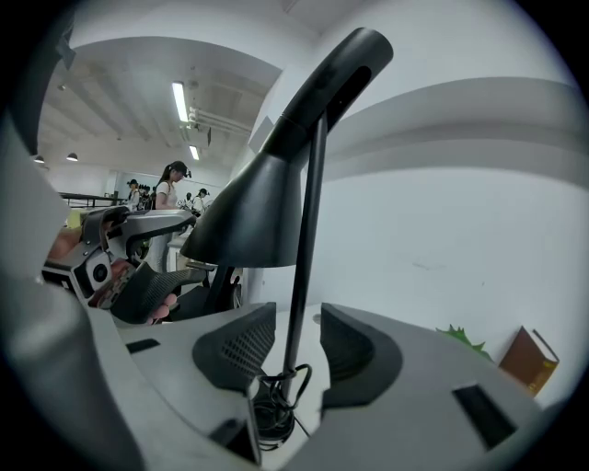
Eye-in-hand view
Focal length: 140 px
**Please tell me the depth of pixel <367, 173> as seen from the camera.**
47.0 centimeters.

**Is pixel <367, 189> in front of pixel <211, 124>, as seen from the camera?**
Yes.

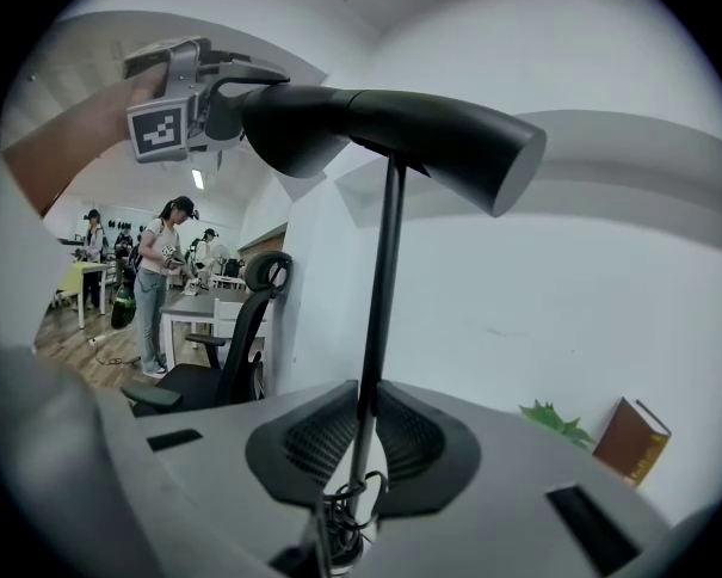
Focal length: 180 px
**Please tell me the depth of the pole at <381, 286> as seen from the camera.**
10.5 centimeters.

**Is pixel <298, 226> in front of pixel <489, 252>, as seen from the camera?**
No.

